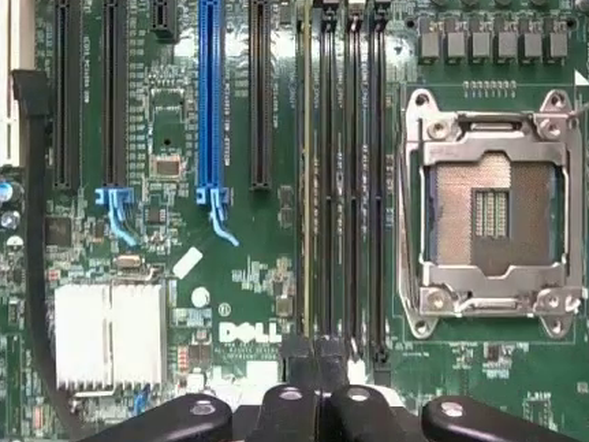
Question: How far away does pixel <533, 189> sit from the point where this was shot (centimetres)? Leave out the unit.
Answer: 22.5

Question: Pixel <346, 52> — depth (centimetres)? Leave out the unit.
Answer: 22.2

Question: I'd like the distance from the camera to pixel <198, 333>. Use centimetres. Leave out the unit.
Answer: 23.0

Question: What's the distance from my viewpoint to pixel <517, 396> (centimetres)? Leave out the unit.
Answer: 23.2

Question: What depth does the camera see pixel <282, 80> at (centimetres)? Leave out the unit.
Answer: 22.5

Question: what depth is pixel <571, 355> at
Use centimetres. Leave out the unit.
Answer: 23.1

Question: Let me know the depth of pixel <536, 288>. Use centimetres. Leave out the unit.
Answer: 22.5

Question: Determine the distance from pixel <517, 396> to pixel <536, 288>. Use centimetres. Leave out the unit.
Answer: 4.7

